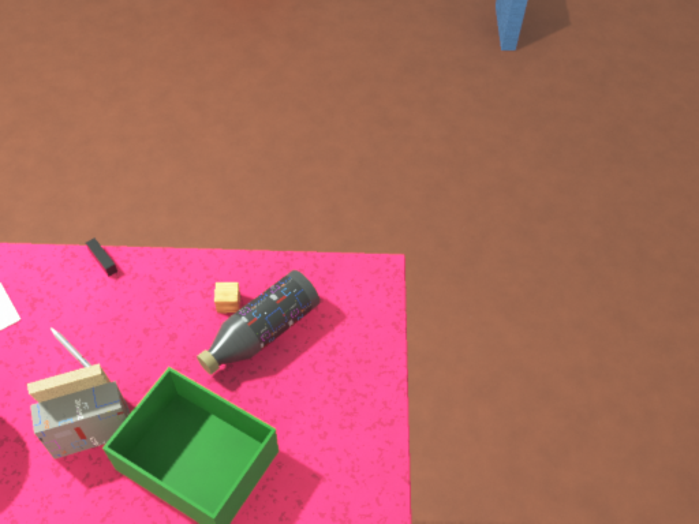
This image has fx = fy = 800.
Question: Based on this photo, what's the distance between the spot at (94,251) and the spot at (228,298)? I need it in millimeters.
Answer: 213

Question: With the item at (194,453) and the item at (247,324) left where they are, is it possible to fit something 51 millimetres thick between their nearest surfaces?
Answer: no

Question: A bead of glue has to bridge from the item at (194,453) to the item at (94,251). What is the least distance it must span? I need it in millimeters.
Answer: 211

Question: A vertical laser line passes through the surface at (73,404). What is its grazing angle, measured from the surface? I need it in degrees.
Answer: 90

